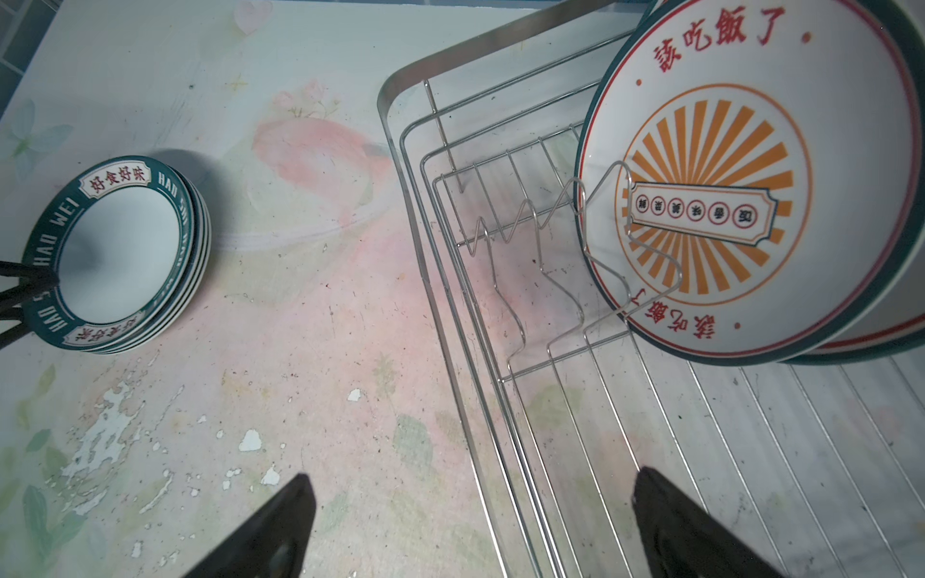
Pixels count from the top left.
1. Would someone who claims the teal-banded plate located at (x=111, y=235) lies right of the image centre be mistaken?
yes
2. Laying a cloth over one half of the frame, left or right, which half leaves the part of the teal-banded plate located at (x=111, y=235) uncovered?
right
